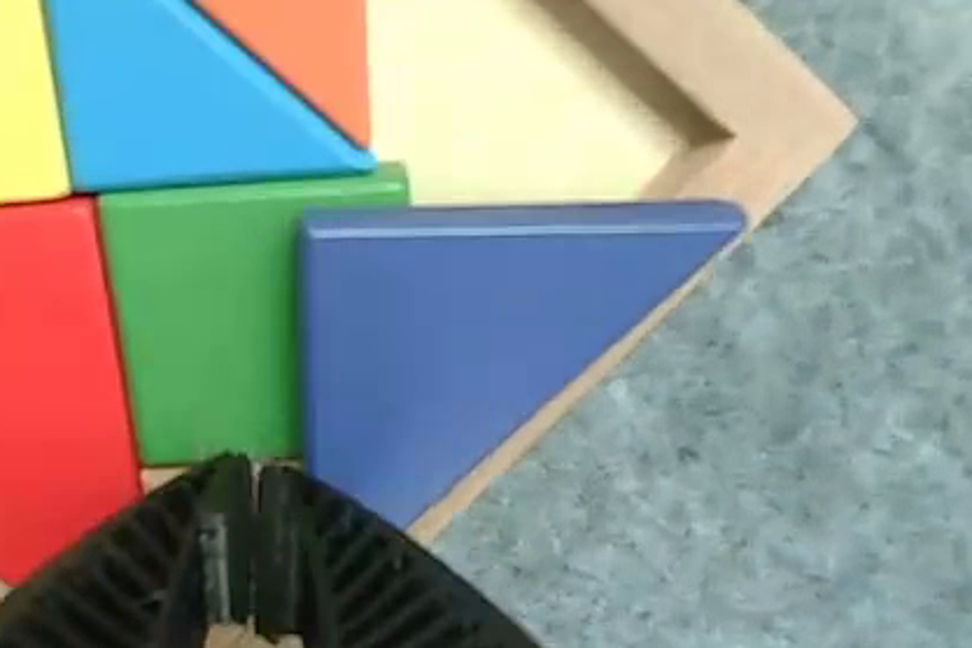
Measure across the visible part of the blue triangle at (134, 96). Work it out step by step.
Physical size ≈ 2.3 cm
Edges: (71, 171), (204, 16)
Size in the image = √((204 - 71)² + (171 - 16)²) = 204 px
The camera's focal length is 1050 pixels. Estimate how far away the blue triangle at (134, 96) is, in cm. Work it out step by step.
Depth = focal length · physical size / size in the image = 1050 · 2.3 / 204 = 11.8 cm
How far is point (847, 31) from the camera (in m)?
0.121
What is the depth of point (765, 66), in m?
0.114
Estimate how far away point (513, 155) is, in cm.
12.3
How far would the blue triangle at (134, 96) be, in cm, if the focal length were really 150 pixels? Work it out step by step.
Depth = focal length · physical size / size in the image = 150 · 2.3 / 204 = 1.7 cm
